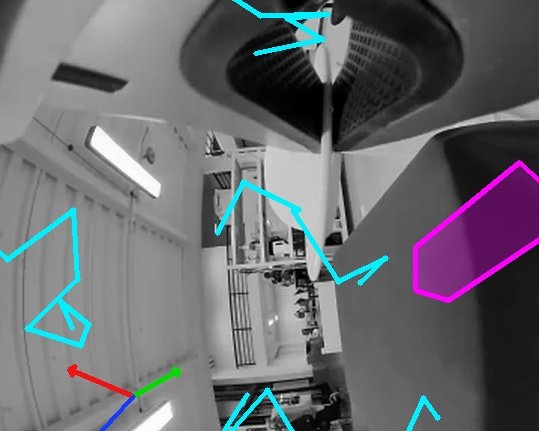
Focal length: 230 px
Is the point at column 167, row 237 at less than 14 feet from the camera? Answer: yes
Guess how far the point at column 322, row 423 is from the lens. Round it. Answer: 9 feet
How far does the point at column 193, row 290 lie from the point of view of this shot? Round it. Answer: 11 feet
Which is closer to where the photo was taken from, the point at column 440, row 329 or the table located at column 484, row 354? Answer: the table located at column 484, row 354
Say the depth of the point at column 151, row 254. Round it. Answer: 9 feet
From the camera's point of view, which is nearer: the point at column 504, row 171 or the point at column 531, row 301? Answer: the point at column 531, row 301
